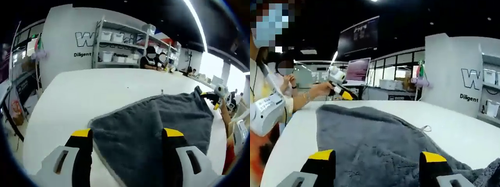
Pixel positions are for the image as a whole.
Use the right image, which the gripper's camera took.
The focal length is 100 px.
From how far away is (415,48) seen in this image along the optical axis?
367.5 centimetres

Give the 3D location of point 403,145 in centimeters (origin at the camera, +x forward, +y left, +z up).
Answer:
(22.1, -7.1, -12.6)

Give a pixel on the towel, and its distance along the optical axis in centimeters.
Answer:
[374,145], 21.6 centimeters

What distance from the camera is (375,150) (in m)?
0.20

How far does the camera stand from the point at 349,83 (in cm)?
85.7

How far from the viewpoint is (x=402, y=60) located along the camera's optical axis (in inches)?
173.67

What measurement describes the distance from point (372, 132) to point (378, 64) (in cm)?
597.4

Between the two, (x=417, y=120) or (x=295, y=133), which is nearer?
(x=295, y=133)

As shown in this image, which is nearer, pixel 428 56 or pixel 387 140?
pixel 387 140

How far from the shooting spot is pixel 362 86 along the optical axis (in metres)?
0.89

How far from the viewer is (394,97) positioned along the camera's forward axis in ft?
8.23

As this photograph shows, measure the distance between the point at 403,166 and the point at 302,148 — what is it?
223 mm

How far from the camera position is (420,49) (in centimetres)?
350.3

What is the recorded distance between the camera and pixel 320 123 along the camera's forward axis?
31.6 centimetres

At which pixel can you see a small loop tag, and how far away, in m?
(425, 129), 0.358 m

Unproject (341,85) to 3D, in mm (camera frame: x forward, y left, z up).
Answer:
(523, 173, 42)

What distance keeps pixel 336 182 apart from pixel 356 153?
0.08 m

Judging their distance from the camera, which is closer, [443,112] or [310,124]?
[310,124]

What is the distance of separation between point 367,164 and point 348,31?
1.22 m
